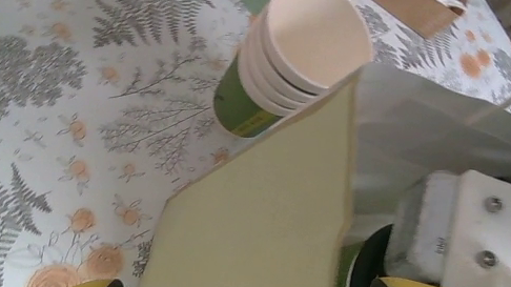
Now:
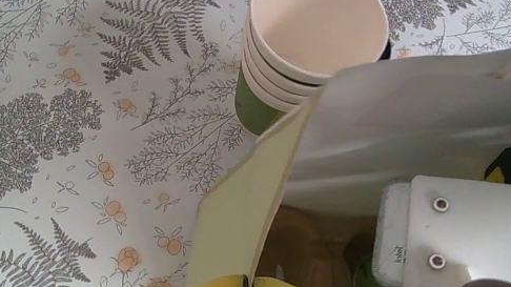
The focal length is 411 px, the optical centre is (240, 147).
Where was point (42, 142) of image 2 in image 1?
[17, 88]
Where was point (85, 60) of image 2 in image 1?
[78, 20]
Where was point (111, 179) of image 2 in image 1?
[81, 139]
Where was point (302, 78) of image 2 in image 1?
[300, 84]
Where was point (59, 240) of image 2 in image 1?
[16, 187]
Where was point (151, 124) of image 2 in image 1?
[131, 97]
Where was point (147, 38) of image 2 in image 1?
[142, 16]
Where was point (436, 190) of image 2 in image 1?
moved
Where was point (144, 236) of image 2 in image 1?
[103, 201]
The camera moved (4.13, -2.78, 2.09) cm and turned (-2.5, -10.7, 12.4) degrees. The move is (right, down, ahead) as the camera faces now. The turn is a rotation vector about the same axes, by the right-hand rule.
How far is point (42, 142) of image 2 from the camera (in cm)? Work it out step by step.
Same point in image 1: (17, 88)
Lens distortion: small
Without the rotation = (17, 88) rotated by (2.5, 10.7, -12.4) degrees = (98, 113)
Disparity in x = 98 - 42 = 56 px
Pixels from centre = 98 - 240 = -142 px
Depth = (focal length × move right - pixels from centre × move ahead) / disparity = (411 × 4.13 - (-142) × 2.09) / 56 = (1697.43 - (-296.78)) / 56 = 1994.21 / 56 = 35.6 cm
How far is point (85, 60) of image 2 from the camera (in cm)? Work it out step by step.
Same point in image 1: (78, 20)
Lens distortion: small
Without the rotation = (78, 20) rotated by (2.5, 10.7, -12.4) degrees = (136, 36)
Disparity in x = 136 - 85 = 51 px
Pixels from centre = 136 - 240 = -104 px
Depth = (focal length × move right - pixels from centre × move ahead) / disparity = (411 × 4.13 - (-104) × 2.09) / 51 = (1697.43 - (-217.36)) / 51 = 1914.79 / 51 = 37.5 cm
